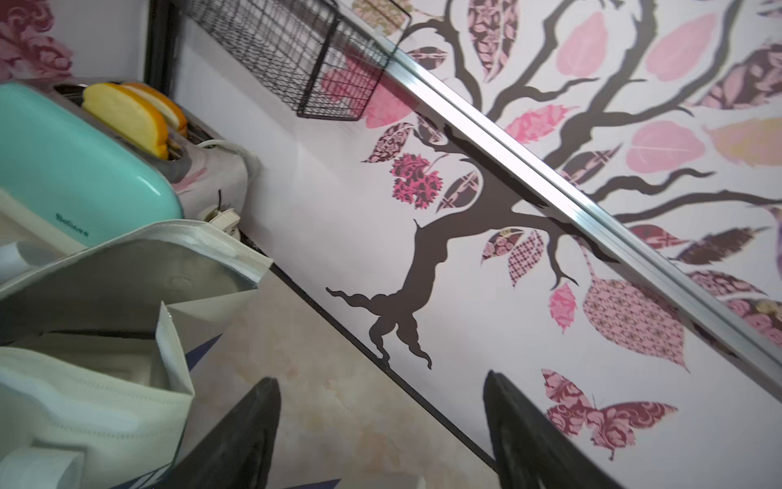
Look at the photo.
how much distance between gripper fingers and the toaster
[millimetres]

440 millimetres.

